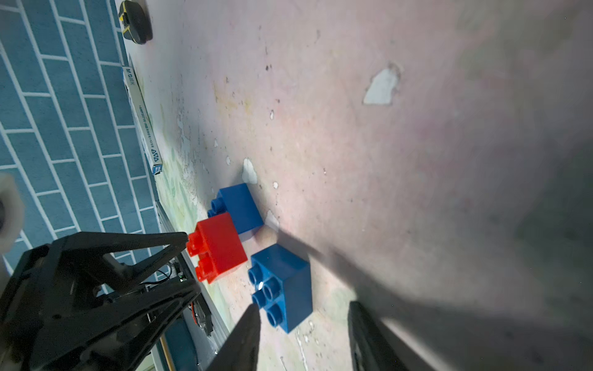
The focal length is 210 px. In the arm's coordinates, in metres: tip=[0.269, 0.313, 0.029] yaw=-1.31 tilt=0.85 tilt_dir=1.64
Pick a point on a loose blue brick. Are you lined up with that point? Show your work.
Loose blue brick: at (282, 286)
Where the gripper would land if it went straight down: (324, 288)
Error right in the image ≈ -0.010 m
Error up in the image ≈ 0.005 m
Image right, in the arm's axes = (cos(yaw), sin(yaw)) = (cos(-1.31), sin(-1.31)) = (0.258, -0.966)
Image up, in the arm's axes = (-sin(yaw), cos(yaw)) = (0.966, 0.258)
Move = error right × image right + error up × image up = -0.010 × (0.258, -0.966) + 0.005 × (0.966, 0.258) = (0.002, 0.011) m
Goal = tip + move = (0.269, 0.313) + (0.002, 0.011) = (0.271, 0.324) m
Distance to move = √(0.002² + 0.011²) = 0.011 m
Lined up (within 0.02 m)? 0.011 < 0.02, so yes
